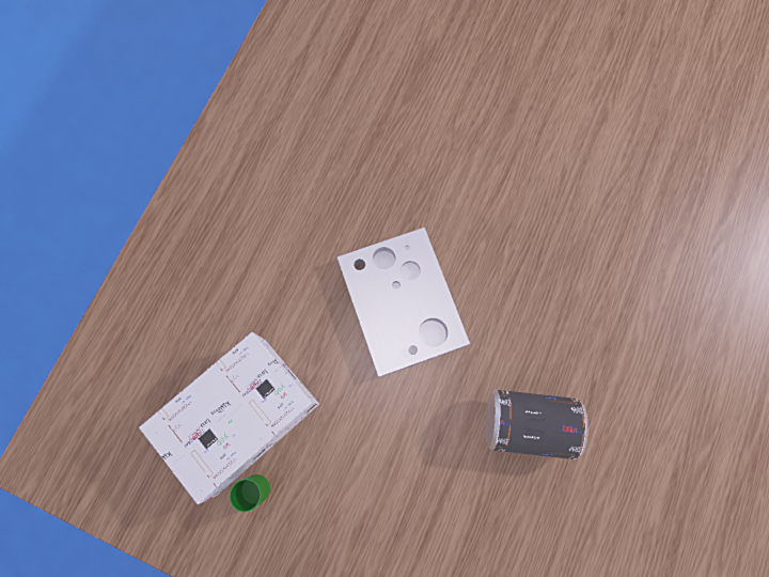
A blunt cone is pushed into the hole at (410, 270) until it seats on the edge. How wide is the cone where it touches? 27 mm.
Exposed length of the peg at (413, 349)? 8 mm.
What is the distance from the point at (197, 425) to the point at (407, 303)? 300 mm.
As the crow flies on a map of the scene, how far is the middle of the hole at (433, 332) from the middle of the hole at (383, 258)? 120 mm.
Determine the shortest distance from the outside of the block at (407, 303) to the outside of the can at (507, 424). 66 mm.
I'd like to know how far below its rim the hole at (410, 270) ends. 11 mm.
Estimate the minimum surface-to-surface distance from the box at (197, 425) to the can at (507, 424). 219 mm.
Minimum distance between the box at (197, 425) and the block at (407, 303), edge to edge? 86 mm.
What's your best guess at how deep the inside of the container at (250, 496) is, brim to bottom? 49 mm.
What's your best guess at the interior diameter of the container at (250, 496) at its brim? 35 mm.
